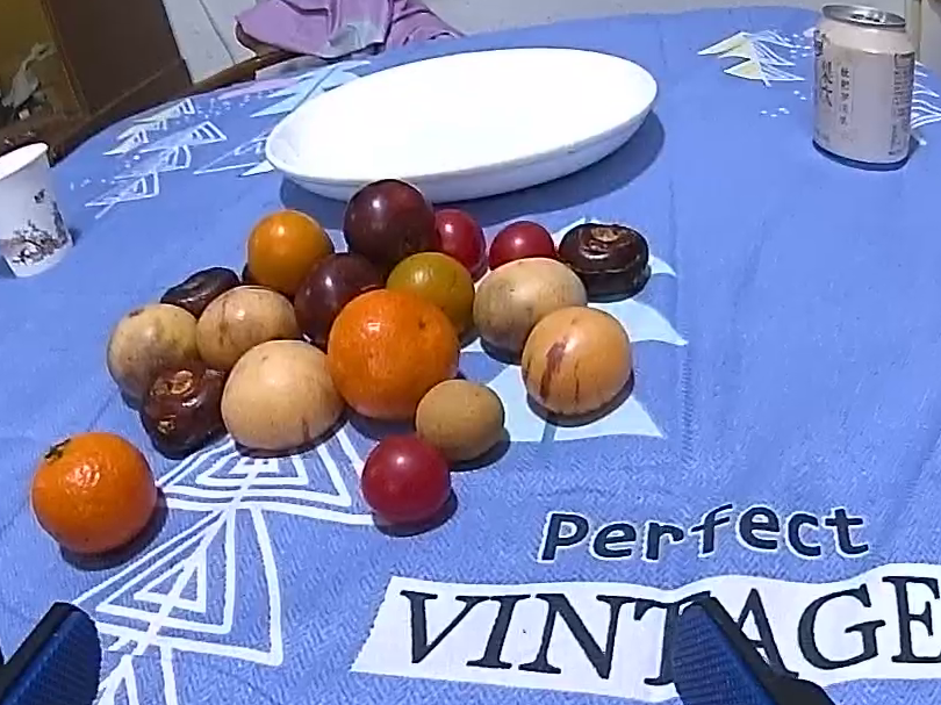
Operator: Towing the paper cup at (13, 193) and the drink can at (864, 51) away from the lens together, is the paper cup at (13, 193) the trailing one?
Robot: no
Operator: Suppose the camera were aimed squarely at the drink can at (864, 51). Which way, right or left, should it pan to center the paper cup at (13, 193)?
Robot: left
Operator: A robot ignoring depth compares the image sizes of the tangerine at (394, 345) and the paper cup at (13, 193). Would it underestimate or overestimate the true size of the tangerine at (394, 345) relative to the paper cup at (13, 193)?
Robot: overestimate
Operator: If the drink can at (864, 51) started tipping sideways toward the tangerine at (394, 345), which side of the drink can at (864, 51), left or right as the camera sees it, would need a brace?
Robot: left
